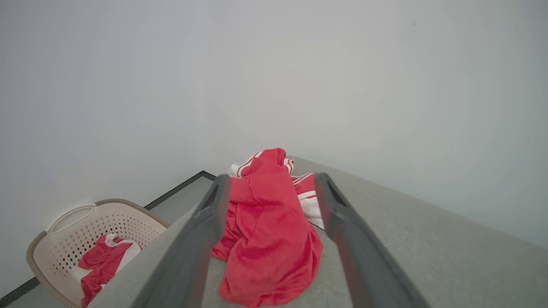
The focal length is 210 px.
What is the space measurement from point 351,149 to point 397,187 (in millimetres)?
166

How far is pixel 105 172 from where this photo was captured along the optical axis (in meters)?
0.588

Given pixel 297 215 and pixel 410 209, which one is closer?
pixel 297 215

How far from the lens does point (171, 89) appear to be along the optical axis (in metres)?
0.685

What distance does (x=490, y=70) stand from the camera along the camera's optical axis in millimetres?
435

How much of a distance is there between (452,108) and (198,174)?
0.936 meters

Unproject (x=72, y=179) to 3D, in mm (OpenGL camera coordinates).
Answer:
(-506, -79, -516)

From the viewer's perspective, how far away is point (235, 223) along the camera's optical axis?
264 millimetres

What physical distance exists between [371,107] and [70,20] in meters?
0.714

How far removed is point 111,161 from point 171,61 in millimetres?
344

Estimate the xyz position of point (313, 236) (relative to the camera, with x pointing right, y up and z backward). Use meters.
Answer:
(0.056, -0.122, -0.291)

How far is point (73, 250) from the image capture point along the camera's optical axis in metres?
0.541

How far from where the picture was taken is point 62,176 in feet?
1.621

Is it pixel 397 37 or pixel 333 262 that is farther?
pixel 397 37

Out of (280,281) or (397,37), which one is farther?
(397,37)

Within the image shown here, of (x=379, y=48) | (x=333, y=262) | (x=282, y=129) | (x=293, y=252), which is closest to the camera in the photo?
(x=293, y=252)

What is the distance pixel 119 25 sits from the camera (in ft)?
1.627

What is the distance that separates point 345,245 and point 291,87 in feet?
1.949

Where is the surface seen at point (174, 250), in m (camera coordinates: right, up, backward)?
(-0.030, -0.031, -0.064)

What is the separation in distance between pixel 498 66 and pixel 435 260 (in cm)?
44.2

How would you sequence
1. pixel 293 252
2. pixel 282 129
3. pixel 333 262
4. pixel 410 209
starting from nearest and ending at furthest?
pixel 293 252 → pixel 333 262 → pixel 410 209 → pixel 282 129

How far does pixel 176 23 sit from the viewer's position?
0.618 metres

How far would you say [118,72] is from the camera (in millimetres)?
532
